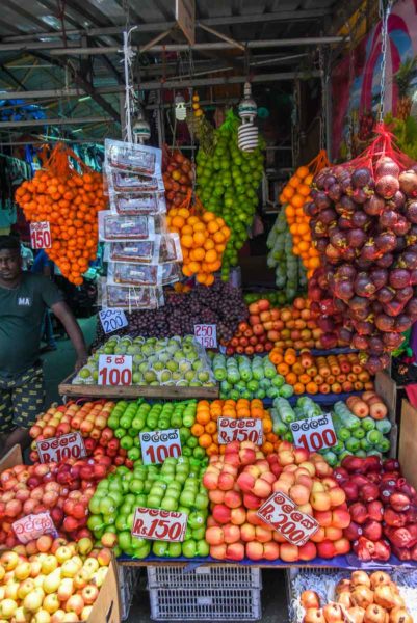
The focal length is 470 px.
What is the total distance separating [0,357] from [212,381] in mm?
1812

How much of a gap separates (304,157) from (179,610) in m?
4.45

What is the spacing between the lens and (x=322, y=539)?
7.76ft

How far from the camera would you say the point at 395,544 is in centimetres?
235

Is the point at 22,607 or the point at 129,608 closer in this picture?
the point at 22,607

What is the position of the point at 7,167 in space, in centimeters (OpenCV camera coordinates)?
(-331, -238, 779)

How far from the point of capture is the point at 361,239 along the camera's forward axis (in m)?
1.85

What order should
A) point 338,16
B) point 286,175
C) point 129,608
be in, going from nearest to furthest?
point 129,608, point 338,16, point 286,175

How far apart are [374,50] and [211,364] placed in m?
2.50

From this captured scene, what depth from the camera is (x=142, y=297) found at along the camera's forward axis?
3.36 meters

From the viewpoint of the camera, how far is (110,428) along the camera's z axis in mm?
3160

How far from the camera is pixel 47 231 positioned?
3564 mm

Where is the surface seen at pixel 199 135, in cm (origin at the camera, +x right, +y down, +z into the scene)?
(-8, -157, 420)

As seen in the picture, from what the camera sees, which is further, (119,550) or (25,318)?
(25,318)

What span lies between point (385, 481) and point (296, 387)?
100cm

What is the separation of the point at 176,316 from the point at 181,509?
1.88 metres

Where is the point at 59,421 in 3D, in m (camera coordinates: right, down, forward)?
(-1.03, 0.76, 3.27)

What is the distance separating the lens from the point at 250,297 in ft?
14.6

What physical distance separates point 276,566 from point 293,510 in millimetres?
328

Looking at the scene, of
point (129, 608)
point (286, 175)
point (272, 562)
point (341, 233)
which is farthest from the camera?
point (286, 175)

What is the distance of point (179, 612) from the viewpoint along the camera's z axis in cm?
271

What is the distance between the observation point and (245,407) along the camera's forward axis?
3197mm

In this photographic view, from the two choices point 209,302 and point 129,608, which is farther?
point 209,302
